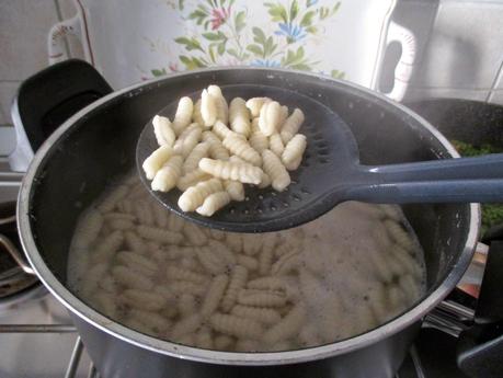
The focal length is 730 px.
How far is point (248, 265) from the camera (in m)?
0.44
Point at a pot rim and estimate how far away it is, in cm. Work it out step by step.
Pixel: (230, 355)
Opposite edges: (20, 233), (457, 279)
Size in the image = sqrt((457 - 20)^2 + (279 - 233)^2) = 439 px
Actual size ≈ 20.0 cm
Distance = focal length * actual size / size in the image = 730 * 20.0 / 439 = 33.3 cm
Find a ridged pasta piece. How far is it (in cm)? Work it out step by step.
Pixel: (231, 170)
Opposite edges: (199, 163), (261, 176)
Size in the image = sqrt((261 - 199)^2 + (176 - 163)^2) = 63 px
Actual size ≈ 3.3 cm
Distance = focal length * actual size / size in the image = 730 * 3.3 / 63 = 38.2 cm
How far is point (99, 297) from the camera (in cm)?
42.5
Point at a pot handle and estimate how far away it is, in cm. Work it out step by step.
Pixel: (50, 104)
Opposite edges: (9, 162), (88, 64)
Size in the image = sqrt((88 - 9)^2 + (162 - 64)^2) = 126 px
Actual size ≈ 7.7 cm
Distance = focal length * actual size / size in the image = 730 * 7.7 / 126 = 44.6 cm
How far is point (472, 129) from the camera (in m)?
0.57
